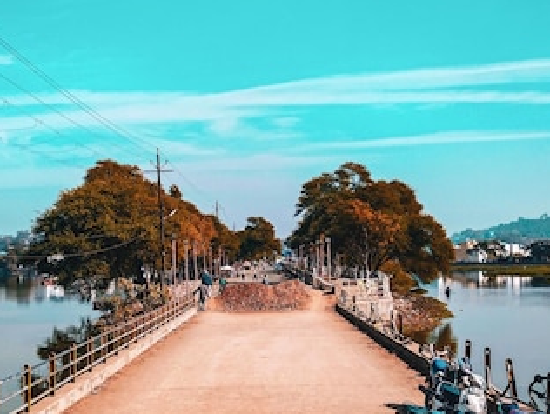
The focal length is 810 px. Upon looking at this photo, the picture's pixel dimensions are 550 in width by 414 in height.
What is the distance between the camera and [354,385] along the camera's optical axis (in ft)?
62.5

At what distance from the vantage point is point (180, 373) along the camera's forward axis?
22.0 metres

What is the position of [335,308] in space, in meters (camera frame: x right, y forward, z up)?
(3.63, 49.20, -6.22)

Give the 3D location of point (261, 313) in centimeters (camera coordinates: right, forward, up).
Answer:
(-76, 4628, -616)

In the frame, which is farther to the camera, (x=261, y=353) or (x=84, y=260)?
(x=84, y=260)

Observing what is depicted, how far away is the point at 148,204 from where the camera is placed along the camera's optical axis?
68150 millimetres

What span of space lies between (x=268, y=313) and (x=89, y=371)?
27.0 meters

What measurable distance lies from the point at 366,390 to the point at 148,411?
5.04 m

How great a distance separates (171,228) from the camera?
223ft

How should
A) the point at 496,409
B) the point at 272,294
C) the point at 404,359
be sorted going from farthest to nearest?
the point at 272,294 → the point at 404,359 → the point at 496,409

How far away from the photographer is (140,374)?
71.3 ft

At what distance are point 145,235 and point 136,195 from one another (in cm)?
537

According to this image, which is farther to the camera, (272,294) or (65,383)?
(272,294)

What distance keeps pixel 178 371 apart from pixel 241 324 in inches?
671

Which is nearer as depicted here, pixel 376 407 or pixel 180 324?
pixel 376 407

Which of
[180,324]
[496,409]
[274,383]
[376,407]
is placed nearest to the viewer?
[496,409]

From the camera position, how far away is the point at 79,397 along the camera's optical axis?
17604 mm

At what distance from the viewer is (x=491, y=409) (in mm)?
14236

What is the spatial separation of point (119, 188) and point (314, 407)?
50.5m

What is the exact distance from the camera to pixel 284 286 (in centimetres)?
5536

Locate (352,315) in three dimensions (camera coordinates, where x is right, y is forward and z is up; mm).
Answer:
(3778, 39679, -5352)

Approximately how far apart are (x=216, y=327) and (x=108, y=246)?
2419 centimetres

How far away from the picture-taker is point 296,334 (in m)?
33.2
